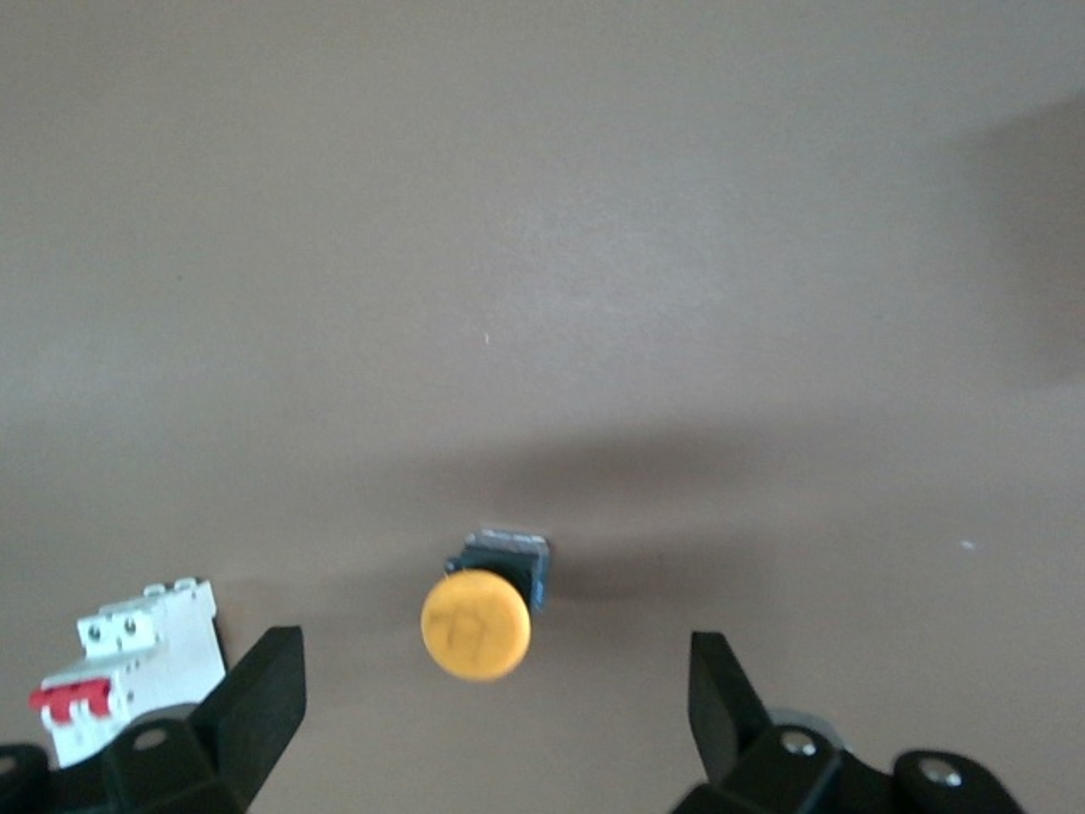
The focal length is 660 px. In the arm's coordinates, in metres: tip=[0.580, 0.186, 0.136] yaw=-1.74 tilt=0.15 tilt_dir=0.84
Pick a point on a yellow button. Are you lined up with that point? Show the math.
Yellow button: pixel (477, 623)
Going straight down, the gripper lands at: (558, 528)
Gap right in the picture ≈ -0.021 m
Gap up in the picture ≈ -0.018 m
Picture right, in the arm's axes = (cos(yaw), sin(yaw)) = (cos(-1.74), sin(-1.74)) = (-0.168, -0.986)
Picture up, in the arm's axes = (-sin(yaw), cos(yaw)) = (0.986, -0.168)
Move = gap right × picture right + gap up × picture up = -0.021 × (-0.168, -0.986) + (-0.018) × (0.986, -0.168) = (-0.014, 0.024) m
New position = tip + move = (0.580, 0.186) + (-0.014, 0.024) = (0.566, 0.210) m
Length of the move = √((-0.014)² + 0.024²) = 0.028 m
Lined up (within 0.02 m)? 0.028 ≥ 0.02, so no
